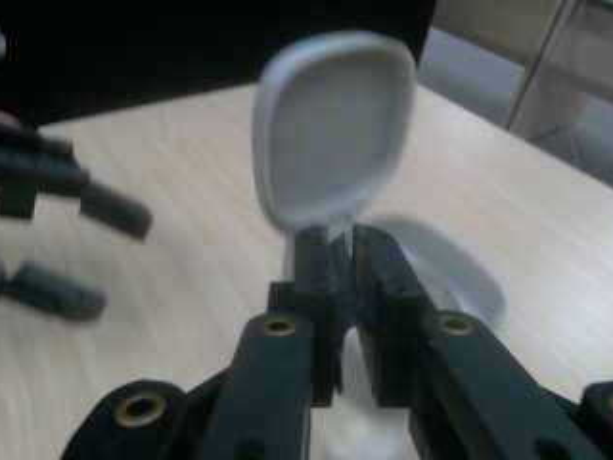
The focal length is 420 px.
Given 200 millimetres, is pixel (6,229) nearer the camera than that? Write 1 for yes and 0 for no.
0
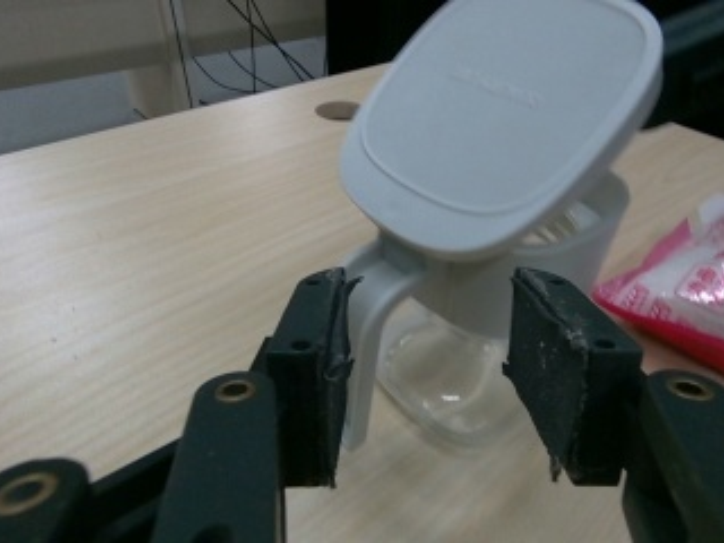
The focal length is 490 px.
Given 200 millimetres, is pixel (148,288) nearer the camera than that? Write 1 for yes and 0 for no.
0
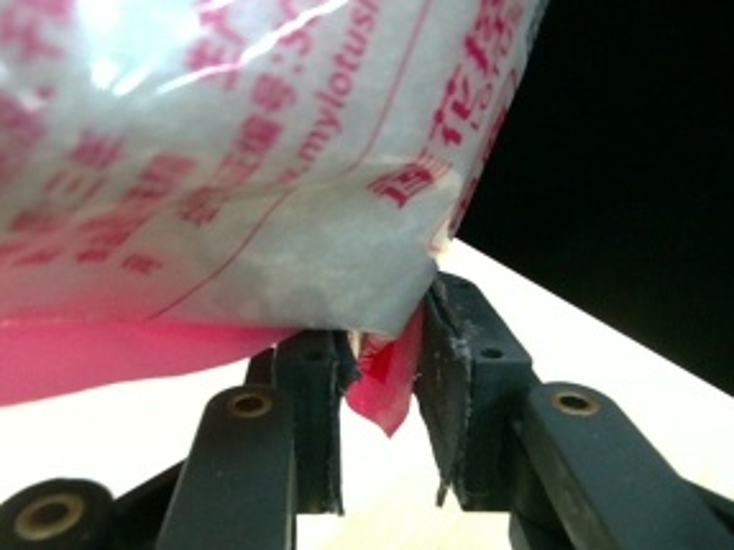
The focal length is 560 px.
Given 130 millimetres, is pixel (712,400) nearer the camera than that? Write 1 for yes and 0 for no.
0
